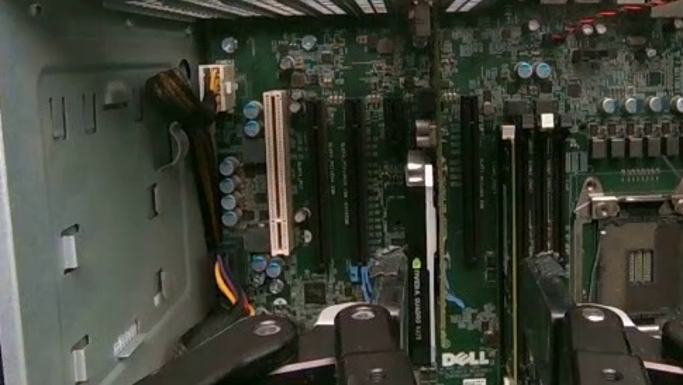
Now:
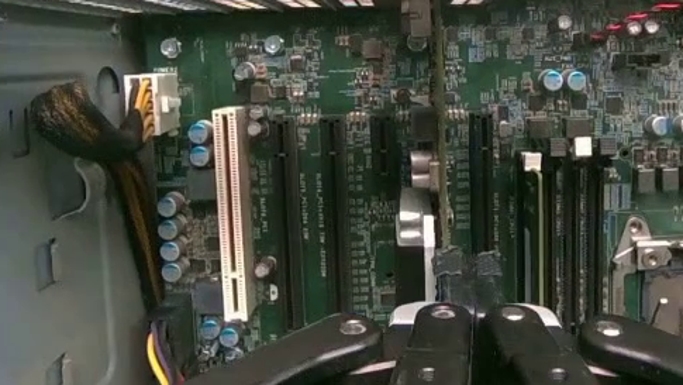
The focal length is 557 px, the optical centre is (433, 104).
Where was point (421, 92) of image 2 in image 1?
[423, 78]
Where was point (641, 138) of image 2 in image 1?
[595, 116]
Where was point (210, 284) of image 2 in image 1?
[258, 229]
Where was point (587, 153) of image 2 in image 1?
[550, 125]
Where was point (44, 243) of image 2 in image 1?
[150, 186]
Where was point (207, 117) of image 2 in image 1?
[257, 99]
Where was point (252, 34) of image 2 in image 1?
[292, 34]
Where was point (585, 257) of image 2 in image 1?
[551, 209]
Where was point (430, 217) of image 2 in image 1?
[430, 166]
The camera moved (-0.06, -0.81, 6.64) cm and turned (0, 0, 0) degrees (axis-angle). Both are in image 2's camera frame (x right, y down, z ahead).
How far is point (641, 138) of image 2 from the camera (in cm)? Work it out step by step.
Same point in image 1: (595, 116)
Lens distortion: small
Corrected for the turn = (595, 116) rotated by (0, 0, 0) degrees = (595, 116)
Parallax in x = 595 − 641 = -46 px
Pixels from centre = 595 − 433 = 162 px
Depth = (focal length × move right − pixels from centre × move ahead) / parallax = (557 × (-0.06) − 162 × 6.64) / (-46) = (-33.42 − 1075.68) / (-46) = -1109.1 / (-46) = 24.1 cm
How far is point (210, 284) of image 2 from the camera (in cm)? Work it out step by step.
Same point in image 1: (258, 229)
Lens distortion: small
Corrected for the turn = (258, 229) rotated by (0, 0, 0) degrees = (258, 229)
Parallax in y = 229 − 284 = -55 px
Pixels from centre = 229 − 104 = 125 px
Depth = (focal length × move down − pixels from centre × move ahead) / parallax = (557 × (-0.81) − 125 × 6.64) / (-55) = (-451.17 − 830) / (-55) = -1281.17 / (-55) = 23.3 cm
